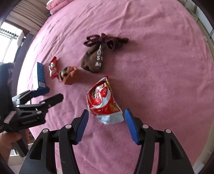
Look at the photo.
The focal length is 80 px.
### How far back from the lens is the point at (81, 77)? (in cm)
20.9 centimetres.

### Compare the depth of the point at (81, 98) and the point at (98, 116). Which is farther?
The point at (81, 98).

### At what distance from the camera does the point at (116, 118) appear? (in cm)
13.5 centimetres.

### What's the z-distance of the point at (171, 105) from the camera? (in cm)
12.4 centimetres.

